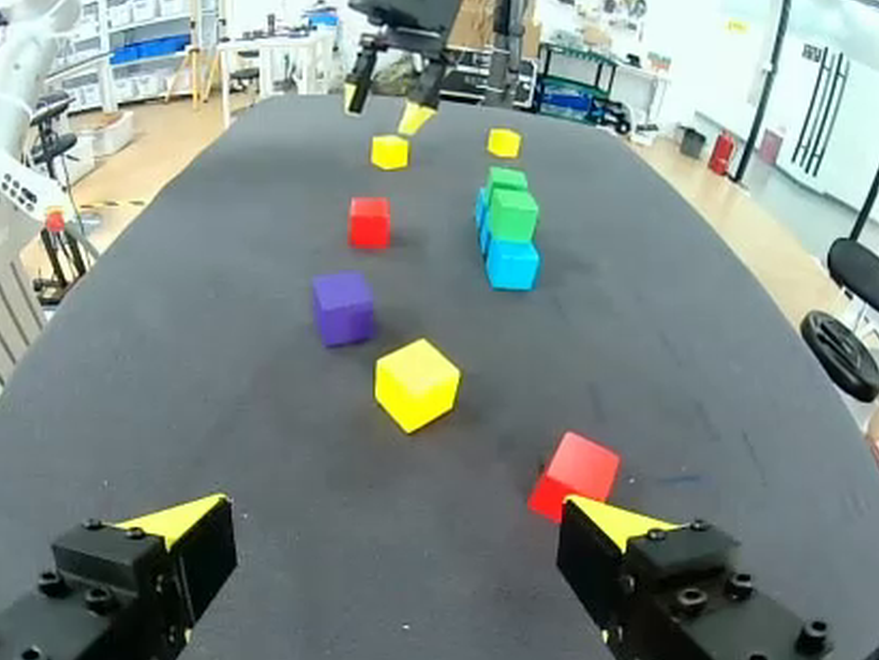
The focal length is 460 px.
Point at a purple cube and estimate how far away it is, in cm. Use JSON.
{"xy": [344, 305], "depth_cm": 25.3}
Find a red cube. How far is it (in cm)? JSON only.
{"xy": [582, 468], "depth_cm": 18.5}
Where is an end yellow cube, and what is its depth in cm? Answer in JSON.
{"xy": [507, 144], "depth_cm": 54.6}
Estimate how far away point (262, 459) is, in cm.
20.9
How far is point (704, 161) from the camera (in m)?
3.639
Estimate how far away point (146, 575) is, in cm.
6.1
